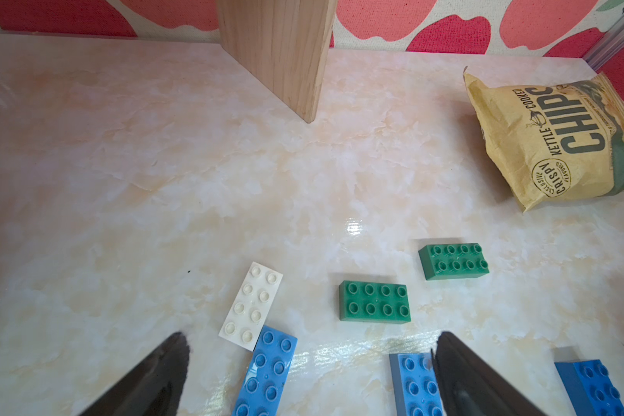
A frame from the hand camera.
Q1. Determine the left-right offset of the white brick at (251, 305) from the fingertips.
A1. Left: 5.5 centimeters.

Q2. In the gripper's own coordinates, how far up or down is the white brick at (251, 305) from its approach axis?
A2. Down: 9.4 centimeters.

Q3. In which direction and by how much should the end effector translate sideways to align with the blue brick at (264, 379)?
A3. Left: 3.9 centimeters.

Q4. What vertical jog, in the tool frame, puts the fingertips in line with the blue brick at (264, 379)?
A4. Down: 12.3 centimeters.

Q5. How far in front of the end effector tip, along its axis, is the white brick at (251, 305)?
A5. Approximately 10.0 centimeters.

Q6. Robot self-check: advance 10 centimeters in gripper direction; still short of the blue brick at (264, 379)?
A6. No.

